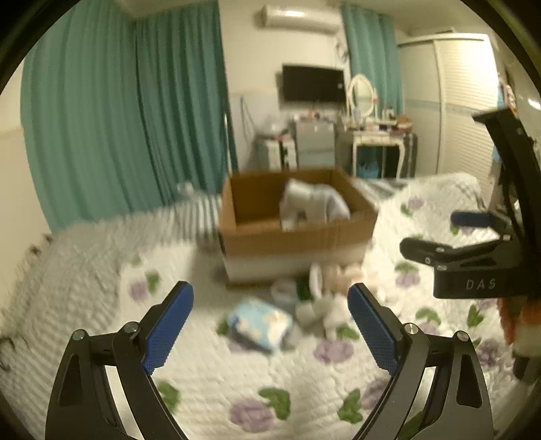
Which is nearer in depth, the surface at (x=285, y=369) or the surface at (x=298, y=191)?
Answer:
the surface at (x=285, y=369)
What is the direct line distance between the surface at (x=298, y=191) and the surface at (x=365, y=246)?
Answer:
0.141 m
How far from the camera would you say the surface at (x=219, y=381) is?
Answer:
0.187 m
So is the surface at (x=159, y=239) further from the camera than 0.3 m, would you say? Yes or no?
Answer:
yes
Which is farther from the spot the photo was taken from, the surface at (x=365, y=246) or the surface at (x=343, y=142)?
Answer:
the surface at (x=343, y=142)
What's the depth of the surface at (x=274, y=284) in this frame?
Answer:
0.290 m
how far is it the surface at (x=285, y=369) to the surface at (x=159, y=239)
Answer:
0.366 m
